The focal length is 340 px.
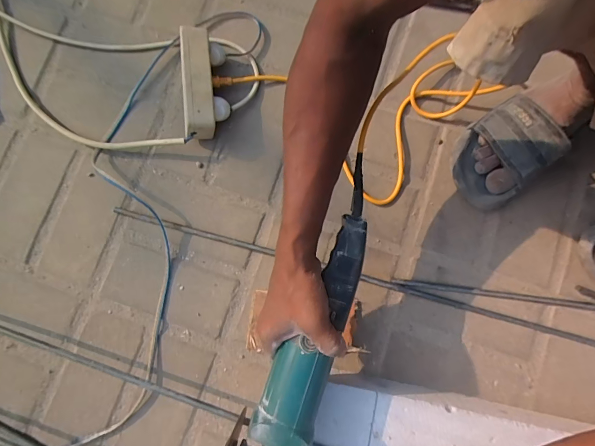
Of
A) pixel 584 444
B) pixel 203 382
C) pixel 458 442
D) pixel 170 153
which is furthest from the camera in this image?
pixel 170 153

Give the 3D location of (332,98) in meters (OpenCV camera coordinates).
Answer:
(0.032, -0.111, 0.306)

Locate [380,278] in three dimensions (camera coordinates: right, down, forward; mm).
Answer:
(121, 80, 499)

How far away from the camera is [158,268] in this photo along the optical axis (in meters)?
0.510

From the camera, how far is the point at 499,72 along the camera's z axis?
0.701ft

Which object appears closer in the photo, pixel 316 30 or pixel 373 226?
pixel 316 30

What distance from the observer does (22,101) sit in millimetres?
536

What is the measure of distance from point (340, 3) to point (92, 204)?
0.454m

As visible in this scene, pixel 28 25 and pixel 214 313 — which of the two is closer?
pixel 214 313

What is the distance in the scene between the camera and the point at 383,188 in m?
0.523

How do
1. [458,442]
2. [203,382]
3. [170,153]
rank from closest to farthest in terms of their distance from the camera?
[458,442], [203,382], [170,153]

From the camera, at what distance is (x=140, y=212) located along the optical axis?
51.6 cm

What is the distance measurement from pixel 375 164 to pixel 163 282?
1.205 ft

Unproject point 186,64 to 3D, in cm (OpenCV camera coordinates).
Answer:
(-15.7, -22.5, 48.4)

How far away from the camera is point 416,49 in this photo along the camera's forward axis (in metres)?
0.547

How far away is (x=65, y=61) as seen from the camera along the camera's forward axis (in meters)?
0.551

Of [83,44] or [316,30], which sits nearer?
[316,30]

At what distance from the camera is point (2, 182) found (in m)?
0.524

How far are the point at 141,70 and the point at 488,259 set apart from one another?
2.002ft

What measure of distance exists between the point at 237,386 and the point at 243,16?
0.573m

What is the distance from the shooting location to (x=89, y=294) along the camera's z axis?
502 millimetres

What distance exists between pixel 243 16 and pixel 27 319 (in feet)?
1.854

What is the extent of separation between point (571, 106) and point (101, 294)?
26.95 inches
